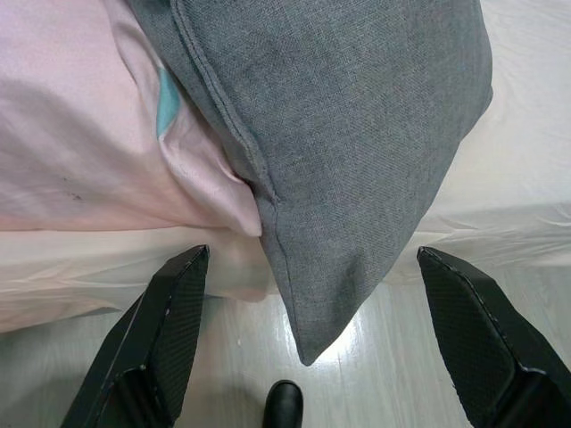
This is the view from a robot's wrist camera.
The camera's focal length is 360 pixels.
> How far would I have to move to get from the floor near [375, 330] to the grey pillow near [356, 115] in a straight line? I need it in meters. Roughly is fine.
About 0.65 m.
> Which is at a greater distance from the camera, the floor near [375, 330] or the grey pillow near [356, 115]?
The floor, it's more distant.
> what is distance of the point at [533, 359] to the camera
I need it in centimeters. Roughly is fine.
7 cm or so.
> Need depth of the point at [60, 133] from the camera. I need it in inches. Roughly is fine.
8 in from the camera.
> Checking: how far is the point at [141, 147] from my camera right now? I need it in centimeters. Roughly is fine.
About 20 cm from the camera.
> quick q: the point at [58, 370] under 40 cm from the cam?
no
